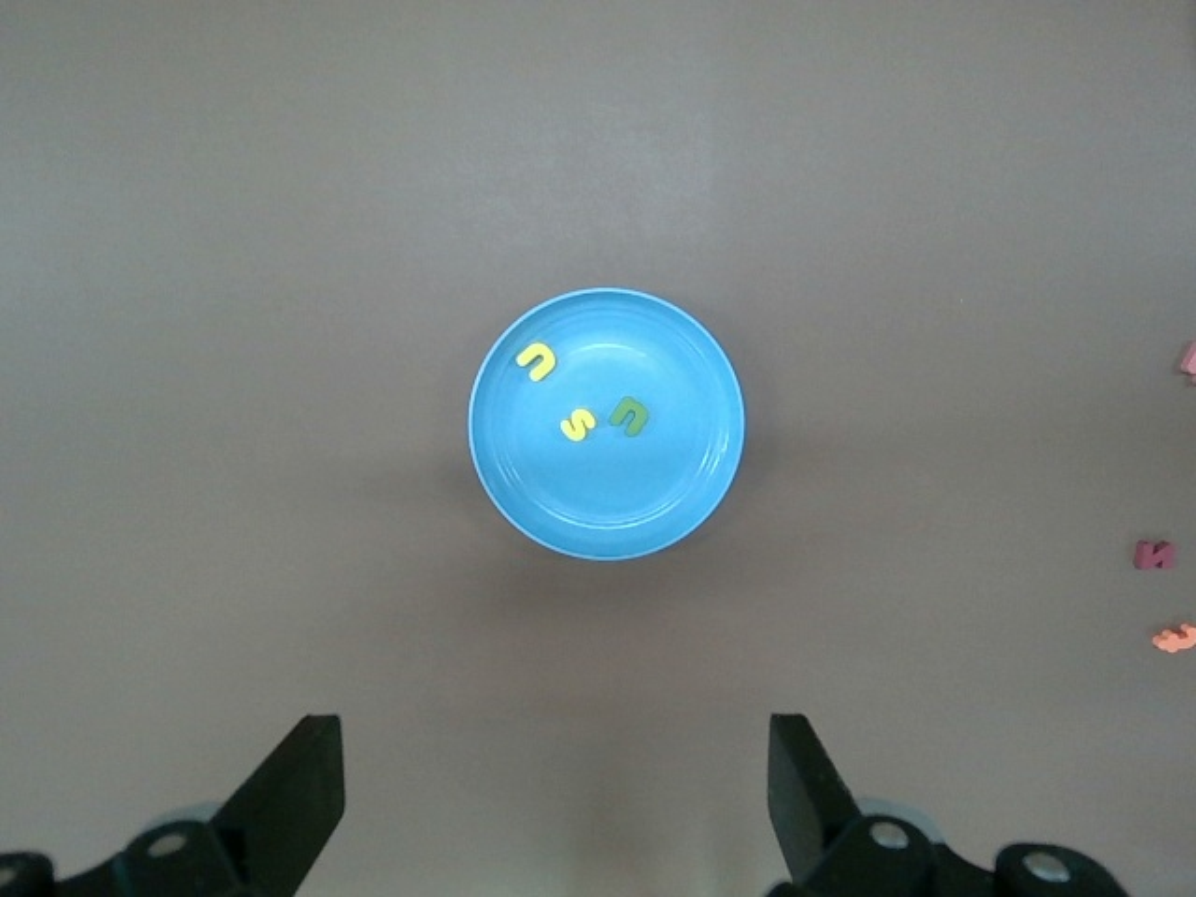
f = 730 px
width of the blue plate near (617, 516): 0.20 metres
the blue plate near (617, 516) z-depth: 0.55 metres
